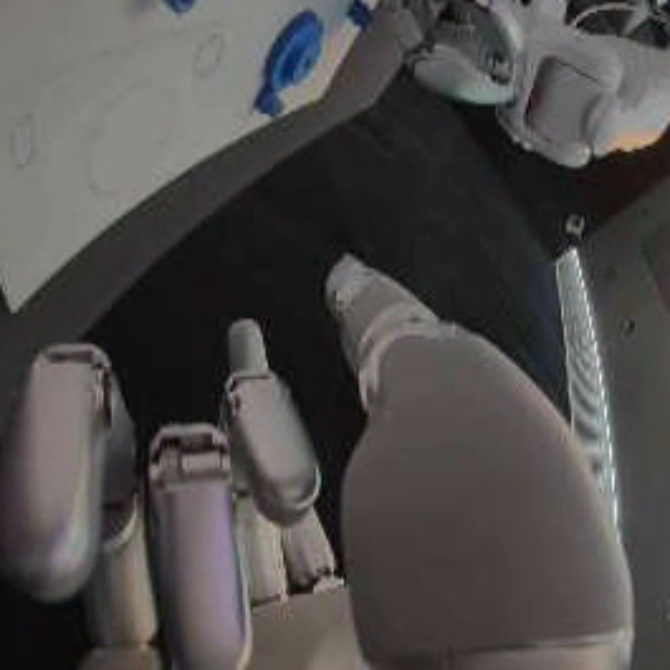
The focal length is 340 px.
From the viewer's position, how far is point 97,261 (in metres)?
0.220

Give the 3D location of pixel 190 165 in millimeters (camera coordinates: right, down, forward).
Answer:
(-114, -111, 251)

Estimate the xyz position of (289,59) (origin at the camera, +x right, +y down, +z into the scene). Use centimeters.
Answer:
(-3.6, -17.7, 24.3)

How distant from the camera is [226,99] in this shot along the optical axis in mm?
232

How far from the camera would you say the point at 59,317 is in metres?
0.204

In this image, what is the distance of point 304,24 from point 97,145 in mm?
168

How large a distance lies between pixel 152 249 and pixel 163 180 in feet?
0.281

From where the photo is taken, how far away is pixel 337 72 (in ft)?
1.319

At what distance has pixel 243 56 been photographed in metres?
0.210

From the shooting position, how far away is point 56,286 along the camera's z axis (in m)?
0.184

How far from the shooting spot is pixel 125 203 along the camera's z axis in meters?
0.200

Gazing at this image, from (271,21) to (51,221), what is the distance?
0.568ft

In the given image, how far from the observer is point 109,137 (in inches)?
5.86

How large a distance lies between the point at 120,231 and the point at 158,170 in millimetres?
50

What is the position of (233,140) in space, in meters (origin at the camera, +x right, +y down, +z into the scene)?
(-0.092, -0.144, 0.290)

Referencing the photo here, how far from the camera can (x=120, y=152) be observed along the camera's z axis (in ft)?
0.538

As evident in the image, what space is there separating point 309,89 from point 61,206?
0.985ft
